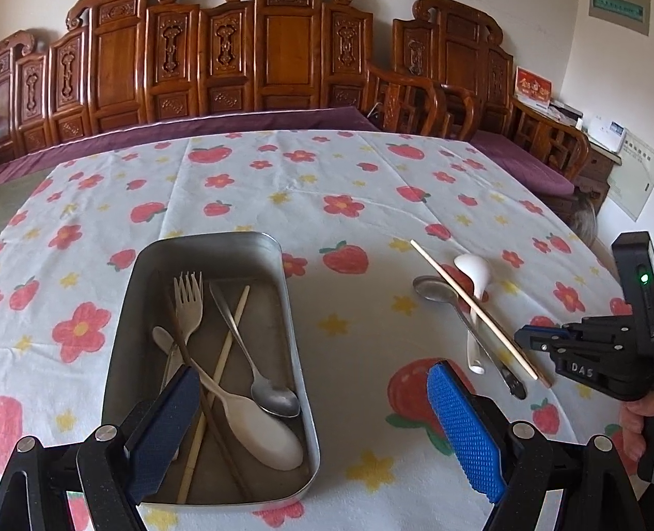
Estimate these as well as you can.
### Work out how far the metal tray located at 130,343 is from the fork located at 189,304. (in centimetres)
6.7

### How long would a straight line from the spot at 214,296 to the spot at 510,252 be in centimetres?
37.6

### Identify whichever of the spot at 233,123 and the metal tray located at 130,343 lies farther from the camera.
spot at 233,123

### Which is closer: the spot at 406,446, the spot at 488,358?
spot at 406,446

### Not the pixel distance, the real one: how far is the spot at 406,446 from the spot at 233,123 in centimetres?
108.6

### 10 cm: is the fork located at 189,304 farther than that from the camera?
Yes.

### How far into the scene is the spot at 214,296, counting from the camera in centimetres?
26.6

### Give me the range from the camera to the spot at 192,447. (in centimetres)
17.4

